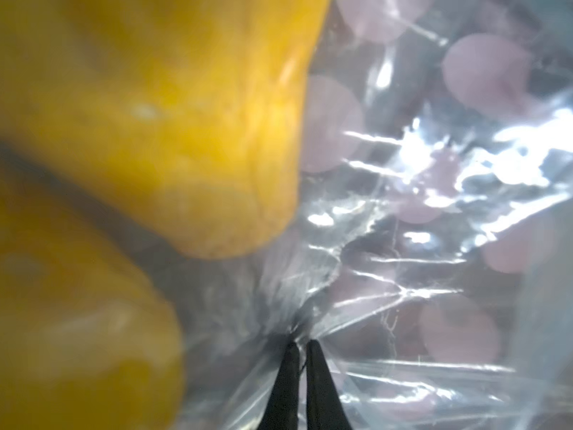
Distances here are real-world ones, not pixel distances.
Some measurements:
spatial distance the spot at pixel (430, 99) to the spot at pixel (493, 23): 0.028 metres
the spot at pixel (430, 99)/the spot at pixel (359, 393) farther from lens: the spot at pixel (359, 393)
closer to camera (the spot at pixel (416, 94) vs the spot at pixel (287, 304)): the spot at pixel (416, 94)
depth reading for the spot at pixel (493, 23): 0.067 metres
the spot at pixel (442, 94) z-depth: 0.070 metres
